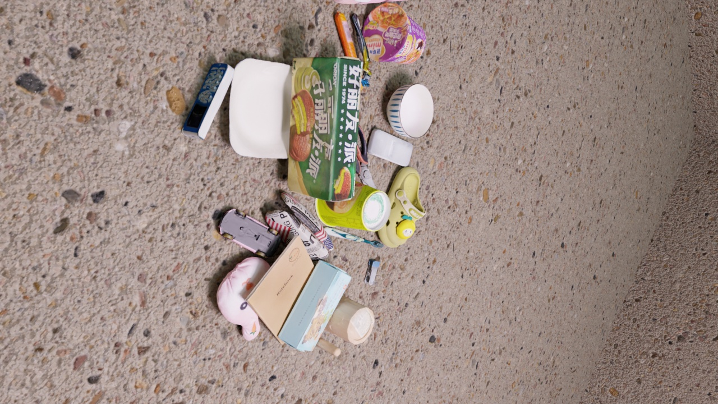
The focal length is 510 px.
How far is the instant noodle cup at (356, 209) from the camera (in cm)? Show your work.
Edge pixels: (315, 200), (390, 210)
True size ~ 15.1 cm
Size in the image = sqrt((390 - 315)**2 + (210 - 200)**2) = 76 px
Distance from the camera = focal length * true size / size in the image = 510 * 15.1 / 76 = 101.3 cm
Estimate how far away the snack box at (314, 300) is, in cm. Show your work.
Edge pixels: (336, 267), (293, 347)
True size ~ 18.1 cm
Size in the image = sqrt((336 - 293)**2 + (347 - 267)**2) = 91 px
Distance from the camera = focal length * true size / size in the image = 510 * 18.1 / 91 = 101.4 cm
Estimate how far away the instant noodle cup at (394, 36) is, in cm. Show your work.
Edge pixels: (362, 33), (425, 33)
True size ~ 12.6 cm
Size in the image = 425 - 362 = 63 px
Distance from the camera = focal length * true size / size in the image = 510 * 12.6 / 63 = 102.0 cm
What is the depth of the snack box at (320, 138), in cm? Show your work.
Edge pixels: (327, 56), (321, 199)
True size ~ 24.7 cm
Size in the image = sqrt((327 - 321)**2 + (199 - 56)**2) = 143 px
Distance from the camera = focal length * true size / size in the image = 510 * 24.7 / 143 = 88.1 cm
